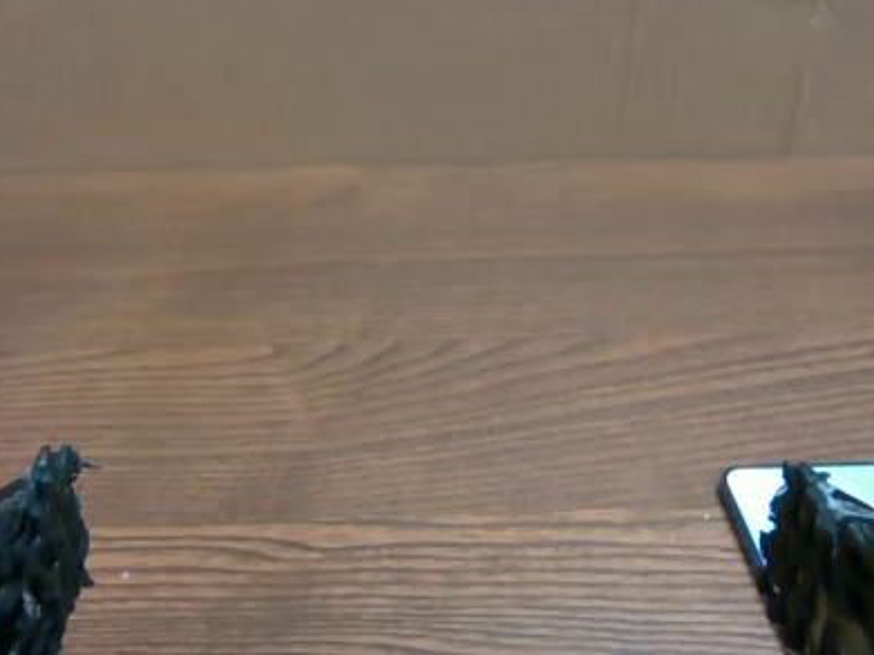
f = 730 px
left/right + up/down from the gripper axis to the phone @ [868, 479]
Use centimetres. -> right by 18.2 centimetres / down by 14.7 centimetres
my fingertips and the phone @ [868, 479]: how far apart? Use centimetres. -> 28.4 centimetres
